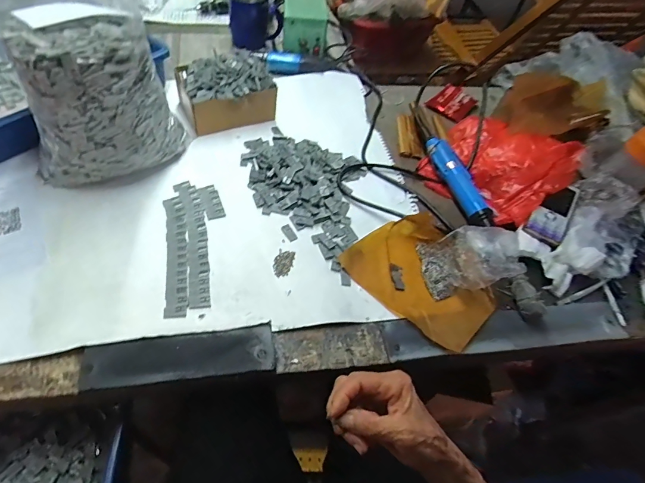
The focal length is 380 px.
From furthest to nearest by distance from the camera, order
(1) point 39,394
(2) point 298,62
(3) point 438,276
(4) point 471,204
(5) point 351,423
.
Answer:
(2) point 298,62 → (4) point 471,204 → (3) point 438,276 → (1) point 39,394 → (5) point 351,423

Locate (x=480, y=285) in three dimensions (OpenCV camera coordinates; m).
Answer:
(0.210, 0.060, 0.536)

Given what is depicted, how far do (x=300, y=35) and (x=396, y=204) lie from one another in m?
0.478

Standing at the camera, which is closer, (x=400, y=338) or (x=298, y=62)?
(x=400, y=338)

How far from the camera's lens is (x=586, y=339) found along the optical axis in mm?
541

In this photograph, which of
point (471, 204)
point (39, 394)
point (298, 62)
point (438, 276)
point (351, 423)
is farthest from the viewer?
point (298, 62)

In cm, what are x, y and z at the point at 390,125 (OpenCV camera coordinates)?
(13.5, -23.7, 79.3)

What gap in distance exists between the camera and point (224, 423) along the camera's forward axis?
0.524 m

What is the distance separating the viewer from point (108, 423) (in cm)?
51.9

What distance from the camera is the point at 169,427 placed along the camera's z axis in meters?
0.495

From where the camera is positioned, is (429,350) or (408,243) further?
(408,243)

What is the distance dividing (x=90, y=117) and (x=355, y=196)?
39.6cm

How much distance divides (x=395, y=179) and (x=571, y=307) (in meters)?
0.317

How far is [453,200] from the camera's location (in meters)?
0.665

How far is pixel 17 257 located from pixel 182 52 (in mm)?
612

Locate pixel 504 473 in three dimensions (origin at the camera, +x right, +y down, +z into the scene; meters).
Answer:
(0.477, 0.617, 1.068)

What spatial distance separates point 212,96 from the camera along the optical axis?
2.118 ft

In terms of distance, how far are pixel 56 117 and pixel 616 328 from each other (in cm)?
79.7

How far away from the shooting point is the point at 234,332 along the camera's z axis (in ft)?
1.496

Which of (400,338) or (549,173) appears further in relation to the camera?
(549,173)

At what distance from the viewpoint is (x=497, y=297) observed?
0.562m

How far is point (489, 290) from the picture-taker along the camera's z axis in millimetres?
554

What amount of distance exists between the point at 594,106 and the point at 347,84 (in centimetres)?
48.5
